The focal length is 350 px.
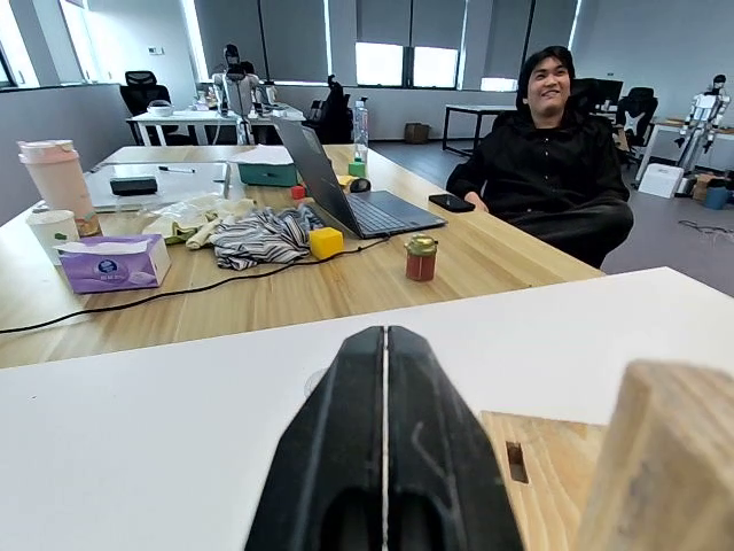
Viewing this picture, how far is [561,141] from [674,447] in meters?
1.279

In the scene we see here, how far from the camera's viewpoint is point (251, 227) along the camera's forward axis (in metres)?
0.678

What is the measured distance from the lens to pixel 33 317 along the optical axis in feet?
1.609

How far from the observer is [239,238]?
2.179 ft

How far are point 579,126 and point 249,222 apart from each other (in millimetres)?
1095

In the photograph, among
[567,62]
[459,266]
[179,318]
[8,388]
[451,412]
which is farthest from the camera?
[567,62]

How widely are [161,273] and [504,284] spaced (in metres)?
0.591

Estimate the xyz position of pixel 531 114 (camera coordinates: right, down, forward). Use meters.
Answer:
(0.530, -0.652, 1.206)

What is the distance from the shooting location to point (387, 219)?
858 mm

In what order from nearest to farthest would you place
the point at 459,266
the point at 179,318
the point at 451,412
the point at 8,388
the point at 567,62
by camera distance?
the point at 451,412
the point at 8,388
the point at 179,318
the point at 459,266
the point at 567,62

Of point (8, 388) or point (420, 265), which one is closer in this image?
point (8, 388)

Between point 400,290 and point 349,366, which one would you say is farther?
point 400,290

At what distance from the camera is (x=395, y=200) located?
1.028m

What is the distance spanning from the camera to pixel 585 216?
39.78 inches

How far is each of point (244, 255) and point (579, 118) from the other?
1.166 meters

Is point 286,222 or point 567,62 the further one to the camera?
point 567,62

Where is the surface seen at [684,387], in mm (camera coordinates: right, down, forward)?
(93, 26, 105)

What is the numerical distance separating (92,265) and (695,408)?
685mm

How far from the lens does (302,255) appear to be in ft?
2.223

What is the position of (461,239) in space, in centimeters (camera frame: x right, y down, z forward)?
(19.1, -14.6, 79.5)

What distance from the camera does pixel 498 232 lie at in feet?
2.798

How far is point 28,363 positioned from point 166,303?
0.170 meters

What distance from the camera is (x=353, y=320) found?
0.495 metres
